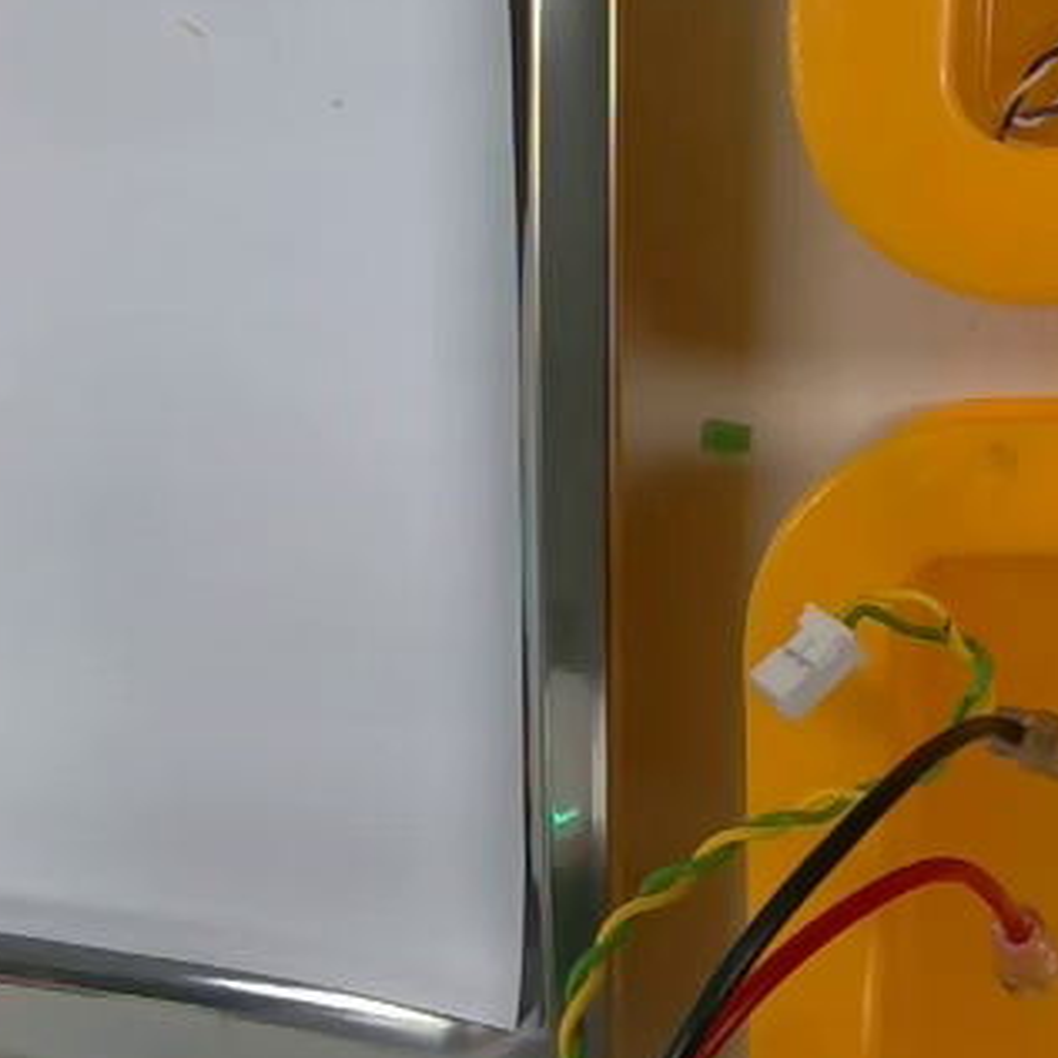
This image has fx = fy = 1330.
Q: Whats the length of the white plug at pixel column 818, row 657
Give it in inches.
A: 0.5
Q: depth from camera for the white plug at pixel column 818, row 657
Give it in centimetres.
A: 14.3
